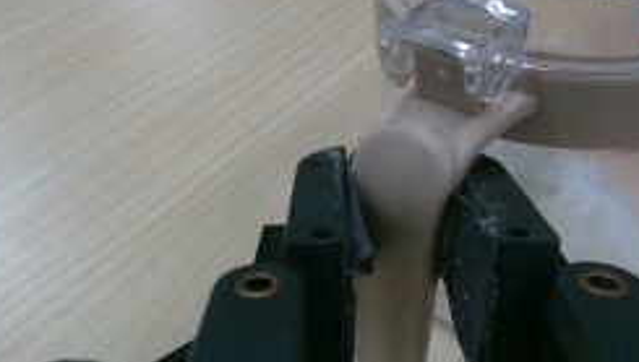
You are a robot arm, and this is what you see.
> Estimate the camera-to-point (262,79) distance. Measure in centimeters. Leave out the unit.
25.9
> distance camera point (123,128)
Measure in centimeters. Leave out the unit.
24.2
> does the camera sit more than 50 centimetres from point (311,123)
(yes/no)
no
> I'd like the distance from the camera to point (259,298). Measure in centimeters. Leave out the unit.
6.9
